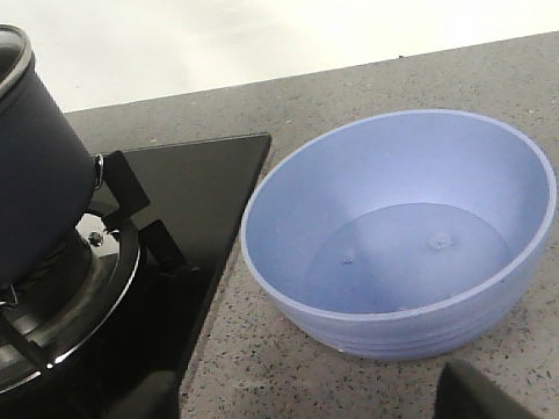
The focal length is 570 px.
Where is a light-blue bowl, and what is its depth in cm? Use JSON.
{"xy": [393, 237], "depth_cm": 33.5}
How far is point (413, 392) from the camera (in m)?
0.274
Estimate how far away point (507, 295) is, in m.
0.231
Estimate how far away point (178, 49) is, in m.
0.552
